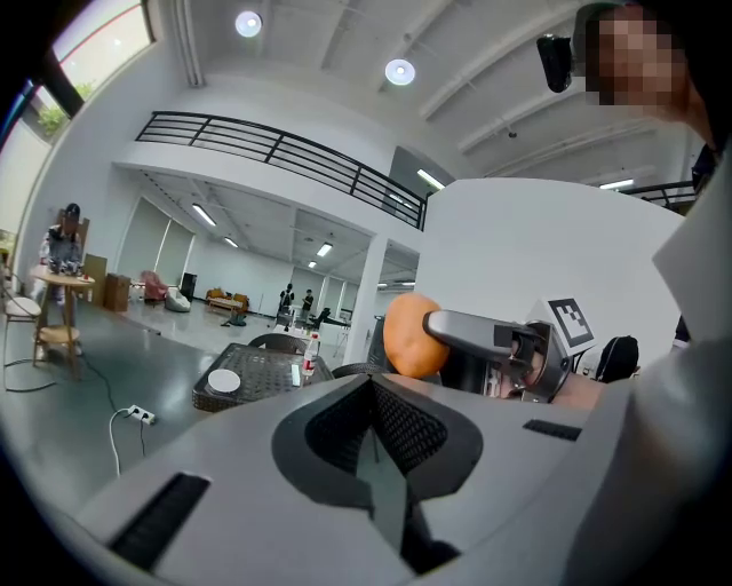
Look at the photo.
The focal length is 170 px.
In this image, which is closer: the surface at (396, 174) or the plate at (225, 379)? the plate at (225, 379)
Give me the range from the camera to the surface at (431, 224). 9.9 feet
Okay, the surface at (268, 144) versus the surface at (469, 148): which one's closer to the camera? the surface at (268, 144)
Judging from the image, how far is the surface at (340, 165) from the plate at (225, 379)? 10.7 feet
the camera and the surface at (248, 335) more than 20 feet apart? no
Please tell me the depth of the surface at (340, 165) as seen from the camera. 8.5 feet
How far into the scene is the surface at (240, 190), counting from the camera? 7.4 feet
What's the length of the vector from the surface at (469, 148) to the surface at (268, 144)? 15.9 feet
